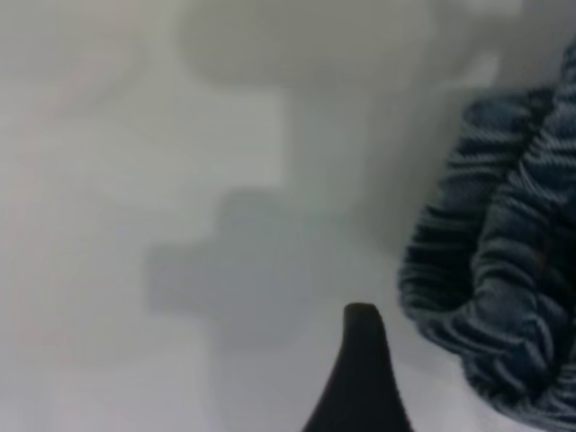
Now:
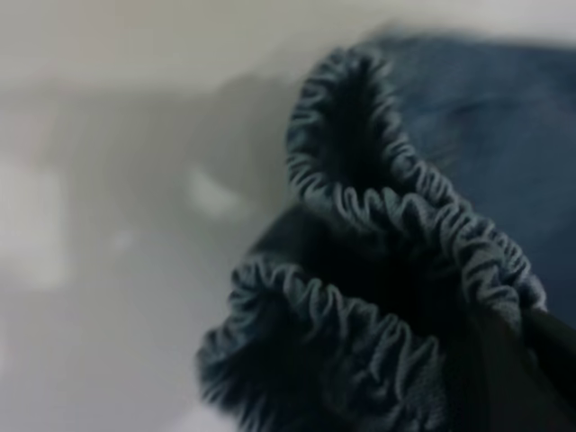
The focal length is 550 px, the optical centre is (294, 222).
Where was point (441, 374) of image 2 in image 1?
moved
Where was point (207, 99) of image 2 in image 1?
out of view
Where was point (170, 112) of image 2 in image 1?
out of view
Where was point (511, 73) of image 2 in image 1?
out of view
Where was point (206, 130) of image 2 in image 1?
out of view
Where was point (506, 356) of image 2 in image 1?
on the gripper
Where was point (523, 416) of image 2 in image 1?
on the gripper
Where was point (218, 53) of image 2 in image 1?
out of view
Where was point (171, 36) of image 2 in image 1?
out of view
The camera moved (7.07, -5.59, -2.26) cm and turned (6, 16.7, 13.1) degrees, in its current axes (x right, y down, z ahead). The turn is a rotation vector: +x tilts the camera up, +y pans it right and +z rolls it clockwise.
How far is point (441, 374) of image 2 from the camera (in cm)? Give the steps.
In image 1: it moved, so can't triangulate
Depth by eye: about 12.5 cm
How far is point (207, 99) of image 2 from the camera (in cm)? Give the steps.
In image 1: out of view, so can't triangulate
Depth by eye: about 22.2 cm
